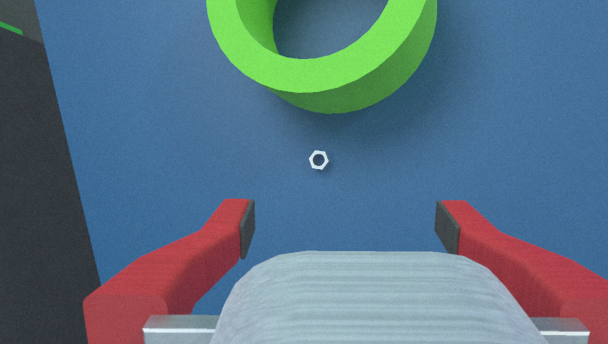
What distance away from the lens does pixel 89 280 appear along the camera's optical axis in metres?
0.755

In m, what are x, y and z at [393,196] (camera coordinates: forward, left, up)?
(0.240, -0.046, -0.013)

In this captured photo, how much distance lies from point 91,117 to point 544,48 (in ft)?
0.867

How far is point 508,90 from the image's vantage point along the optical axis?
0.227 m

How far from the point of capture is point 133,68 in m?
0.296

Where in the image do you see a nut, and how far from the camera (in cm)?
(314, 158), 25.2 cm

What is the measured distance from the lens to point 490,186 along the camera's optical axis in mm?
226

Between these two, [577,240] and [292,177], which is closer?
[577,240]

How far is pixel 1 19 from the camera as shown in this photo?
5.141 feet

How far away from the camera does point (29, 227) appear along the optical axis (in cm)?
68.8

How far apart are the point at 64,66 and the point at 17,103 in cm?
52.3

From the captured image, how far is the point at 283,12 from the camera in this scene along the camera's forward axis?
267 millimetres

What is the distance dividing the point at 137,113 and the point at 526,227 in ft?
0.750

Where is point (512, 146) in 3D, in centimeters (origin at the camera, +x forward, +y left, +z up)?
(22.4, -10.1, 1.2)

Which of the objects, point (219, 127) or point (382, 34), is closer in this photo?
point (382, 34)

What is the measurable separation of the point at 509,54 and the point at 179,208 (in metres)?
0.198

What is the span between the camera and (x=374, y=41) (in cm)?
20.0
